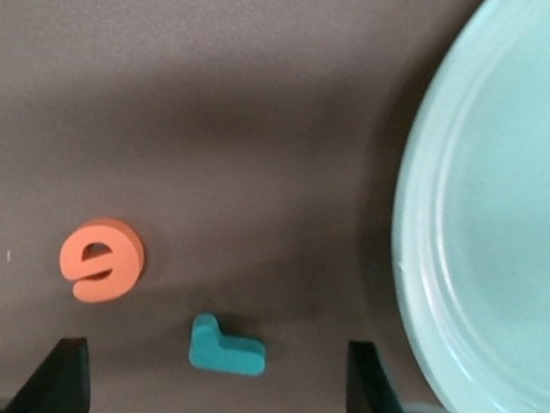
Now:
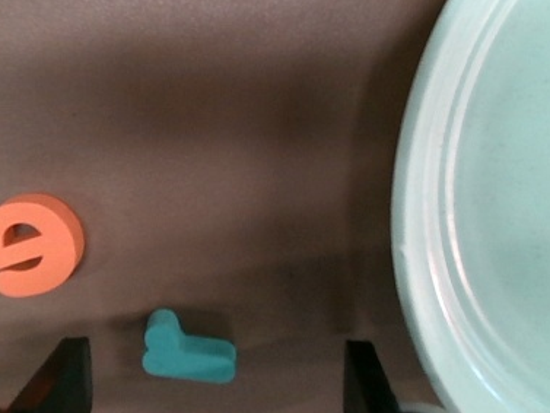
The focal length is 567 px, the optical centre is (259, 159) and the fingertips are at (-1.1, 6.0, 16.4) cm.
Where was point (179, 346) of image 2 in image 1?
[218, 344]
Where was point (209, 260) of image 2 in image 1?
[245, 272]
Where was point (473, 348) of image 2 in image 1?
[460, 349]
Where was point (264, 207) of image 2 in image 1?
[292, 225]
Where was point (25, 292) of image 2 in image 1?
[96, 299]
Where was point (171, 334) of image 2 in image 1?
[211, 334]
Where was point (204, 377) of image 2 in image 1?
[239, 370]
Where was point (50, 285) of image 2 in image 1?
[116, 293]
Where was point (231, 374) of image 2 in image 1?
[261, 368]
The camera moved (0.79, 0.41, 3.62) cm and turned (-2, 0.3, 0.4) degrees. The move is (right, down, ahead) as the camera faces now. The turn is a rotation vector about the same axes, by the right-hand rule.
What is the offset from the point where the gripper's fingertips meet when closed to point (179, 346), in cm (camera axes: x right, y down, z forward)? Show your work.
Same point in image 1: (218, 344)
Lens distortion: small
With the camera's turn undone = (218, 344) rotated by (2, -0.3, -0.4) degrees = (217, 323)
Disparity in x = 217 - 179 = 38 px
Pixels from centre = 217 - 259 = -42 px
Depth = (focal length · move right - pixels from centre · move ahead) / disparity = (567 · 0.79 - (-42) · 3.62) / 38 = (447.93 - (-152.04)) / 38 = 599.97 / 38 = 15.8 cm
Right of the camera = (x - centre x) · depth / focal length = (179 - 259) · 15.8 / 567 = -2.2 cm
Down from the camera = (y - centre y) · depth / focal length = (346 - 159) · 15.8 / 567 = 5.2 cm
Offset = (right, down, depth) - fingertips = (-2.2, 5.2, 15.8) - (-1.1, 6.0, 16.4) = (-1.1, -0.8, -0.6) cm
If I closed now, would that point be between the fingertips? yes
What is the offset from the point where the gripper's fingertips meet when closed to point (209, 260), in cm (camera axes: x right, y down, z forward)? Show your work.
Same point in image 1: (245, 272)
Lens distortion: small
With the camera's turn undone = (245, 272) rotated by (2, -0.3, -0.4) degrees = (243, 252)
Disparity in x = 243 - 209 = 34 px
Pixels from centre = 243 - 259 = -16 px
Depth = (focal length · move right - pixels from centre · move ahead) / disparity = (567 · 0.79 - (-16) · 3.62) / 34 = (447.93 - (-57.92)) / 34 = 505.85 / 34 = 14.9 cm
Right of the camera = (x - centre x) · depth / focal length = (209 - 259) · 14.9 / 567 = -1.3 cm
Down from the camera = (y - centre y) · depth / focal length = (260 - 159) · 14.9 / 567 = 2.7 cm
Offset = (right, down, depth) - fingertips = (-1.3, 2.7, 14.9) - (-1.1, 6.0, 16.4) = (-0.2, -3.3, -1.5) cm
If I closed now, would that point be between the fingertips? no
